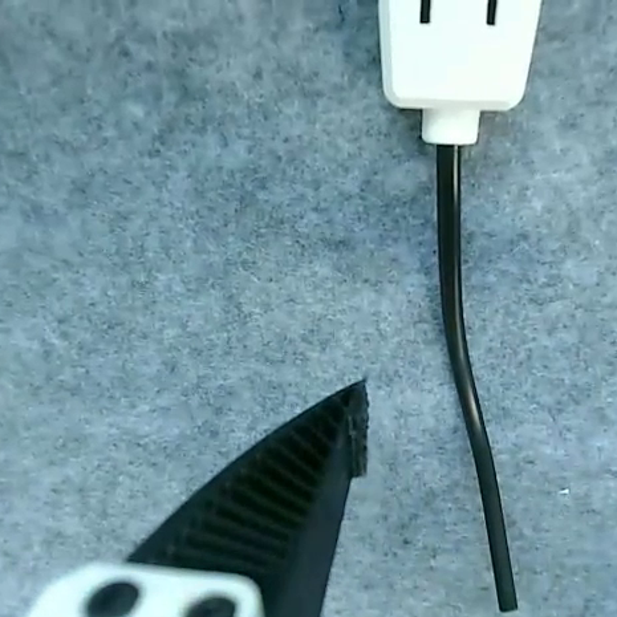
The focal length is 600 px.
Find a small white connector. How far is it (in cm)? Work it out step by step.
Position in the image: (457, 56)
Endpoints: (382, 72), (528, 72)
Apparent size = 528 - 382 = 146 px
True size ≈ 2.7 cm
Depth = focal length × true size / apparent size = 600 × 2.7 / 146 = 11.1 cm
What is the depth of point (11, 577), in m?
0.198
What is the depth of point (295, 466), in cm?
10.7
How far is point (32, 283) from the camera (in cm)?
15.4
